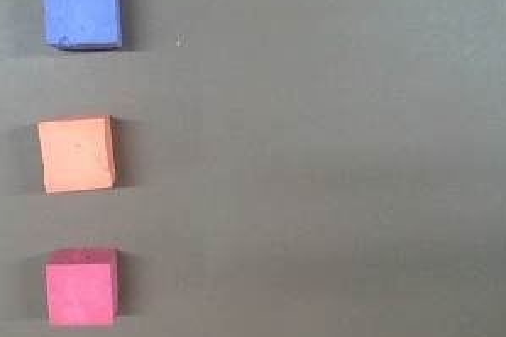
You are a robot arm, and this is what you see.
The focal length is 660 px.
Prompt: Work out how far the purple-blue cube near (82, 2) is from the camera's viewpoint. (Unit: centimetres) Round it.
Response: About 55 centimetres.

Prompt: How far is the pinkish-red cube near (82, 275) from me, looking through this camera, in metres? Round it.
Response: About 0.60 metres.

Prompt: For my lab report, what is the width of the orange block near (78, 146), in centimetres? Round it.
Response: About 6 centimetres.

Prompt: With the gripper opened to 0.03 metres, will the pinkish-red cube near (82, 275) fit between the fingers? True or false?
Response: False.

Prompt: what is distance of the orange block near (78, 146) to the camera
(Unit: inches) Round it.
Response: About 23 inches.

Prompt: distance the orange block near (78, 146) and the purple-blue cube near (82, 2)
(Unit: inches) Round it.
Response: About 5 inches.

